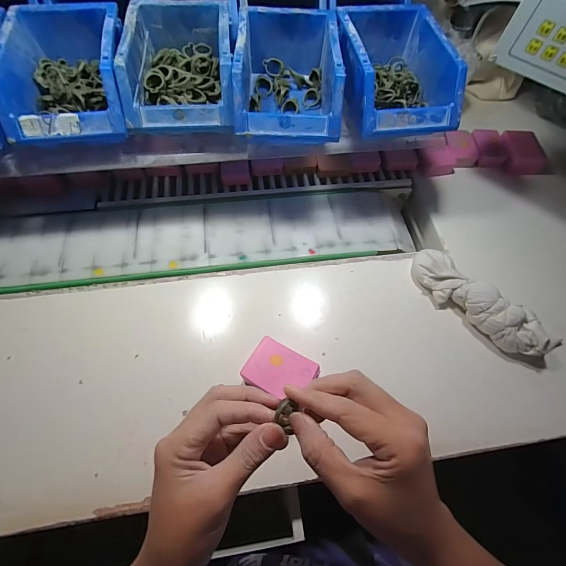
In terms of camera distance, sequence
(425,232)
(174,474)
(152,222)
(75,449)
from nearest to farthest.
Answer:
(174,474)
(75,449)
(152,222)
(425,232)

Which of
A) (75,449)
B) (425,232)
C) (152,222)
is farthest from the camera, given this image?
(425,232)

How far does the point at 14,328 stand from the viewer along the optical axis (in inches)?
15.59

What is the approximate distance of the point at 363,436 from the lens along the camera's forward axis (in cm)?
20.2

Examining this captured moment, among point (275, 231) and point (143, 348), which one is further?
point (275, 231)

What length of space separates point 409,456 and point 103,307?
38.3cm

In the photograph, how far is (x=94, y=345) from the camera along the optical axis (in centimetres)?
38.9

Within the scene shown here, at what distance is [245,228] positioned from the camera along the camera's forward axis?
0.472 meters

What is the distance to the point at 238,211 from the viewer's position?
487 mm

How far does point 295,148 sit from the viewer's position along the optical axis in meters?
0.420

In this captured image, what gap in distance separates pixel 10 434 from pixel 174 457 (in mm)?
256

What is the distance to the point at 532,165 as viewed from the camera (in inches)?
21.70

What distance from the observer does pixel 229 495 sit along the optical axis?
0.204 m

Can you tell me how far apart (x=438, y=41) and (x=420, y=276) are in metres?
0.292

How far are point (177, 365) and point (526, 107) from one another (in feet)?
2.731

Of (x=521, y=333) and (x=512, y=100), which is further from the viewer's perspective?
(x=512, y=100)

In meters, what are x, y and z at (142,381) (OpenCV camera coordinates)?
(-0.162, 0.113, 0.372)

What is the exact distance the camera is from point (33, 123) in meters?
0.352

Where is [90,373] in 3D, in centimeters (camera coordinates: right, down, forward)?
(-22.3, 10.4, 37.5)

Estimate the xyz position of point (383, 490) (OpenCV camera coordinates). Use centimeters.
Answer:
(6.1, 12.6, 19.3)

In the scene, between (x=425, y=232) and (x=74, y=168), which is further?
(x=425, y=232)

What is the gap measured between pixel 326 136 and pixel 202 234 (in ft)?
0.696

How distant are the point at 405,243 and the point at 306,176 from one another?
194 millimetres
